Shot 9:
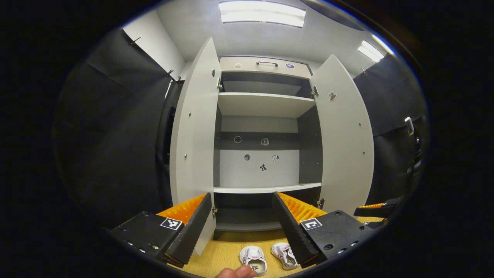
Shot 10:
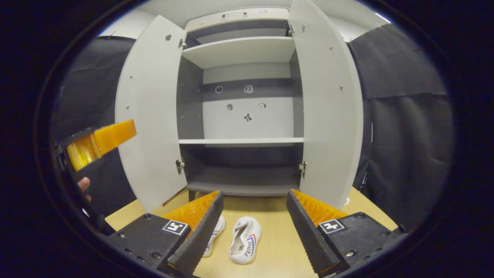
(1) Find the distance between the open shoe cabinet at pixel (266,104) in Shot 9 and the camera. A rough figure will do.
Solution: About 563 mm.
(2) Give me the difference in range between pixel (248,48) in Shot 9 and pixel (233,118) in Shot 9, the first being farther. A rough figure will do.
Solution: Just about 690 mm.
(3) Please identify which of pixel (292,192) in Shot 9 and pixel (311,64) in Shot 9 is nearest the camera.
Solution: Pixel (292,192) in Shot 9, it seems.
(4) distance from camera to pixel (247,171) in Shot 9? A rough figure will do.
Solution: Somewhere near 680 mm.
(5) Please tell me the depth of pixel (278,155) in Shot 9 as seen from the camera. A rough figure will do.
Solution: Roughly 690 mm.
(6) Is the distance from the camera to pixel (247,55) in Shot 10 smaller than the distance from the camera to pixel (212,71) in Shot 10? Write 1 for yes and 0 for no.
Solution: 1
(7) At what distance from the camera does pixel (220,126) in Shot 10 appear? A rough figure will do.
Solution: Roughly 726 mm.
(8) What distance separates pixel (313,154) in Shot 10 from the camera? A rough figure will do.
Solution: I'd estimate 336 mm.
